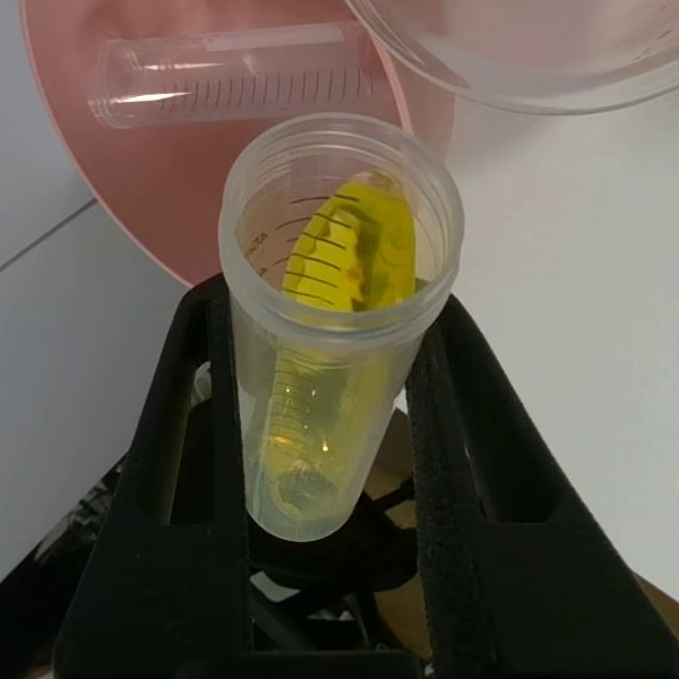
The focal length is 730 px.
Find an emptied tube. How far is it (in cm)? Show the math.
Position in the image: (233, 76)
Endpoints: (241, 31), (244, 120)
Size in the image = sqrt((244 - 241)^2 + (120 - 31)^2) = 89 px
True size ≈ 3.0 cm
Distance from the camera = focal length * true size / size in the image = 730 * 3.0 / 89 = 24.6 cm
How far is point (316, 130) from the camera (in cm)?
10.9
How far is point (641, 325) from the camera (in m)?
0.261
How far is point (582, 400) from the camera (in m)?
0.301
